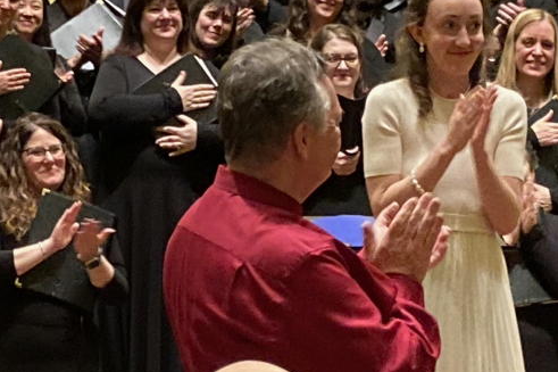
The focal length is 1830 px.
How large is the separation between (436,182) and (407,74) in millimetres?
258

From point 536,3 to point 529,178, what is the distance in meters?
2.22

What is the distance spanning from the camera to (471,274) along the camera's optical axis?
364 centimetres

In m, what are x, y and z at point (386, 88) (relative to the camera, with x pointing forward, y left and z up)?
(3.64, -0.21, 0.19)

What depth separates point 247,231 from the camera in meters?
2.85

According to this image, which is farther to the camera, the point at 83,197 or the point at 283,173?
the point at 83,197

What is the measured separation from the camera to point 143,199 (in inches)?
246

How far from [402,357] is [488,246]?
0.84 meters

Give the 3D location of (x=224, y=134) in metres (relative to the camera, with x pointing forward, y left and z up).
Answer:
(2.95, 0.09, 0.08)

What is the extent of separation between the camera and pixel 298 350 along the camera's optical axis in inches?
111

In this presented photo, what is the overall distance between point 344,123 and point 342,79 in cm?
16

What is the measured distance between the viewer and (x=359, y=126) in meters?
6.31

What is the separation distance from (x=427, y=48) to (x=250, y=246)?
932mm

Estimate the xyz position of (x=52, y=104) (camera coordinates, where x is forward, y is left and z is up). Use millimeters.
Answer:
(6386, 793, 287)

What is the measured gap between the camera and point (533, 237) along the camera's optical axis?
219 inches

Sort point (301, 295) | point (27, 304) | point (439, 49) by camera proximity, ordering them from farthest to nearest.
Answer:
point (27, 304), point (439, 49), point (301, 295)

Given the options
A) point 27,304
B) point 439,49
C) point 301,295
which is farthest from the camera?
point 27,304

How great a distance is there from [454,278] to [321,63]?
83 centimetres

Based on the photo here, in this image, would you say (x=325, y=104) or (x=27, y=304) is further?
(x=27, y=304)

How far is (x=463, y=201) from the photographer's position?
3605mm

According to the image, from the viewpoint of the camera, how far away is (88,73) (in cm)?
676

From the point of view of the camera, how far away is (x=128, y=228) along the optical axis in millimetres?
6265

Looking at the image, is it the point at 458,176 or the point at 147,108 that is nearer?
the point at 458,176
